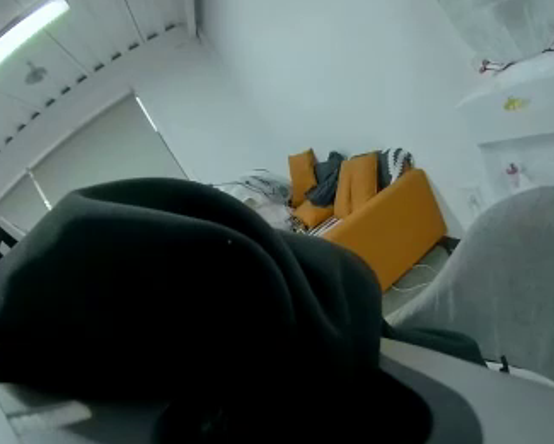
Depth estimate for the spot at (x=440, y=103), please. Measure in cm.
80.1 cm
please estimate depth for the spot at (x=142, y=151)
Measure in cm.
323.5 cm
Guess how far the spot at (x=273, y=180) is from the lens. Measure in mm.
2146 mm
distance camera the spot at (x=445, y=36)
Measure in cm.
61.4 cm
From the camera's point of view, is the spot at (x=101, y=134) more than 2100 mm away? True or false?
true
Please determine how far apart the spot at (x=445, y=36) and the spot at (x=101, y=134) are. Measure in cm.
383.7 cm
